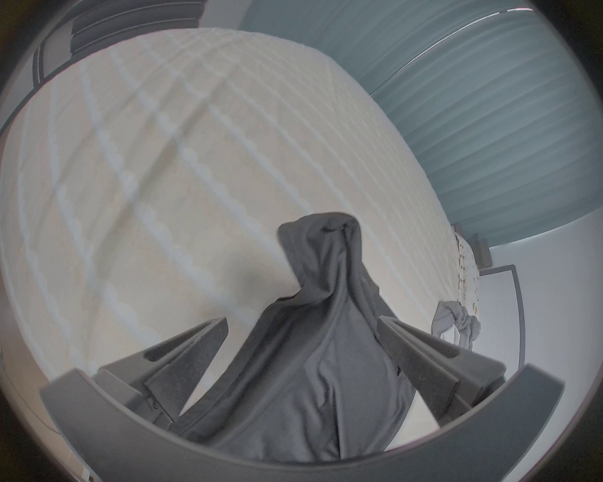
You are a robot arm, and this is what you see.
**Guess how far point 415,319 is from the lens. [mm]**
The depth is 327 millimetres.

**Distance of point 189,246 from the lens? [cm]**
Depth: 13.5 centimetres.

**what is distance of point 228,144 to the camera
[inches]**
Estimated at 7.1 inches.

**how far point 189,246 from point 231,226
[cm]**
approx 4.6 centimetres

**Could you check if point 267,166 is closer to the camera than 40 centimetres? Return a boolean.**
true

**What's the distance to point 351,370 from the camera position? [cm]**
It's 19.4 centimetres away.

